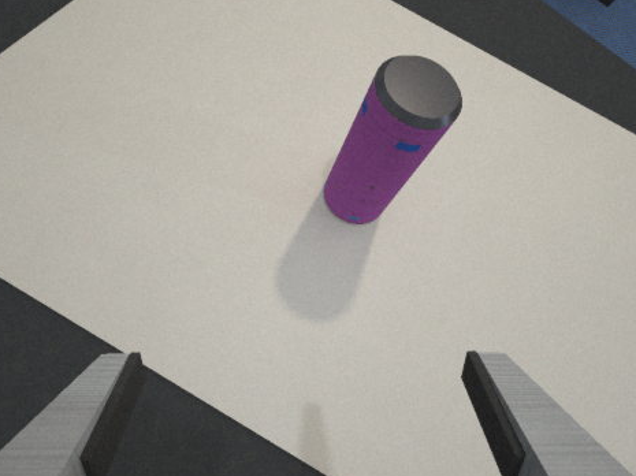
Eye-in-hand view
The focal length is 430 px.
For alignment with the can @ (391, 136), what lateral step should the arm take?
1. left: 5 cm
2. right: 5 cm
2
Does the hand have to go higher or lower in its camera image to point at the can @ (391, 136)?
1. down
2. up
2
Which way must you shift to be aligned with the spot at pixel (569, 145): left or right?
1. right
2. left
1
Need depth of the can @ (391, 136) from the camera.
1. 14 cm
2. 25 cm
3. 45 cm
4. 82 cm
2
